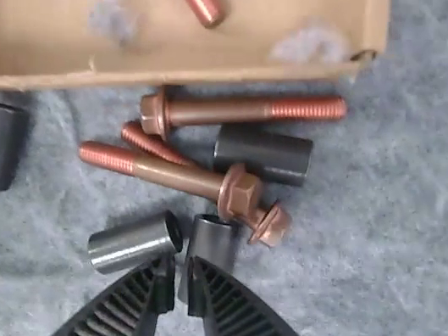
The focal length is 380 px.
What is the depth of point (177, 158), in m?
0.151
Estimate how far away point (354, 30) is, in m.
0.107
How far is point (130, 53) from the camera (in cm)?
15.5
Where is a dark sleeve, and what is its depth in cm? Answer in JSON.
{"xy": [263, 155], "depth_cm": 13.8}
